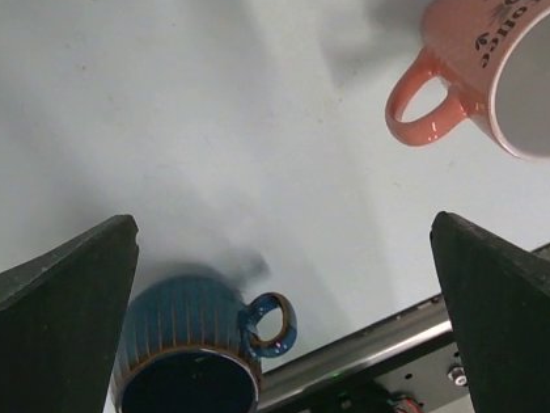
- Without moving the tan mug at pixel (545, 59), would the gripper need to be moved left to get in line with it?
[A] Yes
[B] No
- [B]
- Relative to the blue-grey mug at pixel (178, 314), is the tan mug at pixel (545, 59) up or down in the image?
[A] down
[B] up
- [B]
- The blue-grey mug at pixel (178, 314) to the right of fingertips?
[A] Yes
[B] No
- [B]
